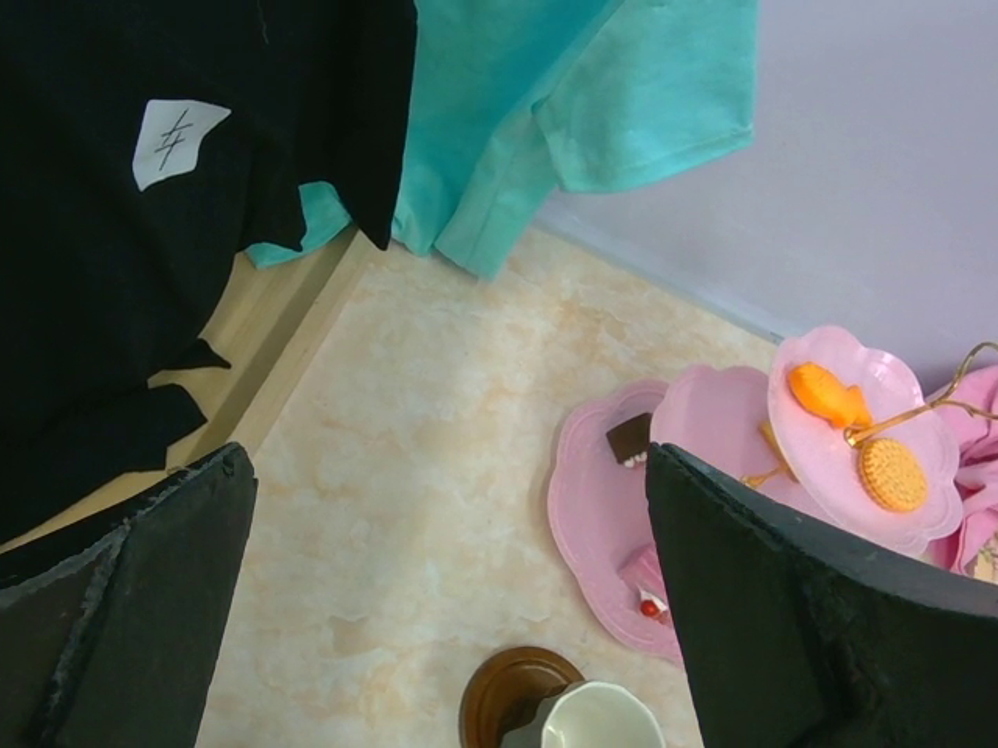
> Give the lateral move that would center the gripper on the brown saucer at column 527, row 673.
Right 0.059 m
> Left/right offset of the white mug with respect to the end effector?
Right 0.092 m
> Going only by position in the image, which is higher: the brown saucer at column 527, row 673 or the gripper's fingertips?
The gripper's fingertips
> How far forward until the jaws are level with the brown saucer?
Roughly 0.073 m
